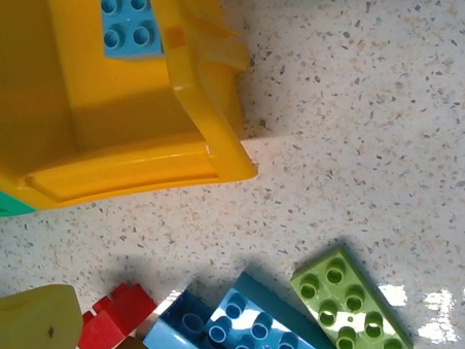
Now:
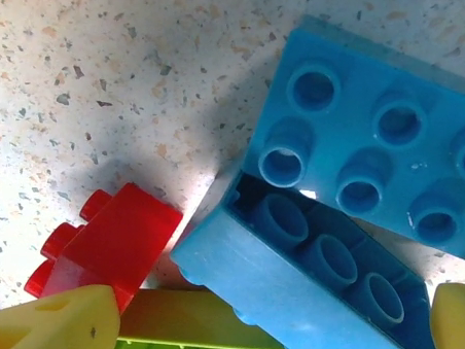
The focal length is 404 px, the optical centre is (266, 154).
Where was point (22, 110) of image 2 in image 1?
[101, 236]
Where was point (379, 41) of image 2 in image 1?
[256, 259]
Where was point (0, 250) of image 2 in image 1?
hidden
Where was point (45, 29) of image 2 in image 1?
[128, 209]
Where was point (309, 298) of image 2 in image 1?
out of view
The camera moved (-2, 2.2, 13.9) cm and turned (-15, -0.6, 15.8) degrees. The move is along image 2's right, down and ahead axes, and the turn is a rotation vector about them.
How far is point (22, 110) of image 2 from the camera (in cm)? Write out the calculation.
Same point in image 1: (101, 236)
Lens distortion: small
With the camera's turn undone = (101, 236) rotated by (15, 0.6, -15.8) degrees = (124, 170)
Parallax in x = 124 - 22 = 102 px
Pixels from centre = 124 - 266 = -142 px
Depth = (focal length · move right - pixels from centre · move ahead) / parallax = (404 · (-2) - (-142) · 13.9) / 102 = (-808 - (-1973.8)) / 102 = 1165.8 / 102 = 11.4 cm
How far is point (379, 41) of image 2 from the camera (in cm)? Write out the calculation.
Same point in image 1: (256, 259)
Lens distortion: small
With the camera's turn undone = (256, 259) rotated by (15, 0.6, -15.8) degrees = (274, 150)
Parallax in y = 150 - 41 = 109 px
Pixels from centre = 150 - 154 = -4 px
Depth = (focal length · move down - pixels from centre · move ahead) / parallax = (404 · 2.2 - (-4) · 13.9) / 109 = (888.8 - (-55.6)) / 109 = 944.4 / 109 = 8.7 cm
